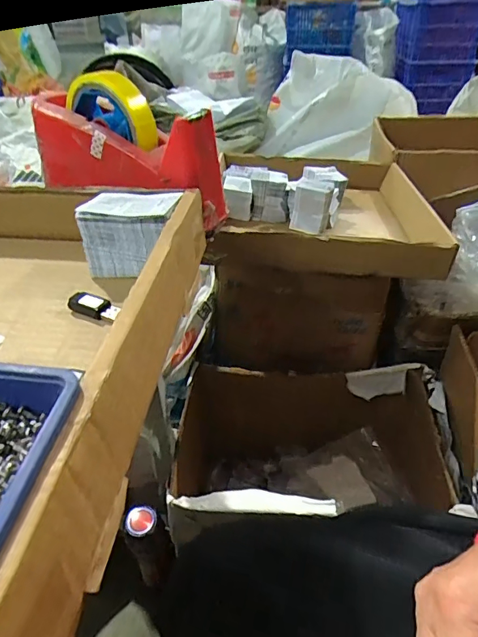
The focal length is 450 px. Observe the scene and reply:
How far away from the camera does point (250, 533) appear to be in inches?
16.79

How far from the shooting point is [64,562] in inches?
6.65

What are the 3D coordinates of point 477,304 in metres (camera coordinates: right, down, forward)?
(0.402, -0.023, 0.751)

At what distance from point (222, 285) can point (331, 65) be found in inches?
31.03

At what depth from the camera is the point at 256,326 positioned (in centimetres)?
82.9

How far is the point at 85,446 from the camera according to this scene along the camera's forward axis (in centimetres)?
18.8

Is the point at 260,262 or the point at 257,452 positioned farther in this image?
the point at 257,452

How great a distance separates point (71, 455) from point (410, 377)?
747 mm

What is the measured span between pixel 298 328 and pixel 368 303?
5.20 inches

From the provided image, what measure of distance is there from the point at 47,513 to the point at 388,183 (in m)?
0.896

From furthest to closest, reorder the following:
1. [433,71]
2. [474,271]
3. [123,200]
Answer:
[433,71] → [474,271] → [123,200]

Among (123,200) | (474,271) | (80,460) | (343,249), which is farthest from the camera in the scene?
(474,271)

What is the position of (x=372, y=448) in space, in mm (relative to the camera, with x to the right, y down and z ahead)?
(228, 223, 763)

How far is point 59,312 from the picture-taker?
0.364 meters

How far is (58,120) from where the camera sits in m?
0.413

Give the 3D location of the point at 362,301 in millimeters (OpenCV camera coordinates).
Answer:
(209, -28, 752)

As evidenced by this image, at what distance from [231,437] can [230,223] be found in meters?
0.465

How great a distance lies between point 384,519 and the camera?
449 mm

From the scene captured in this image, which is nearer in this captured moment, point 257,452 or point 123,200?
point 123,200

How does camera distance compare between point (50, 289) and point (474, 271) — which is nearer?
point (50, 289)

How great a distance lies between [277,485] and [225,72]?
7.194ft

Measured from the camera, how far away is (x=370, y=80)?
4.181 ft

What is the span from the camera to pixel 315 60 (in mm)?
1184
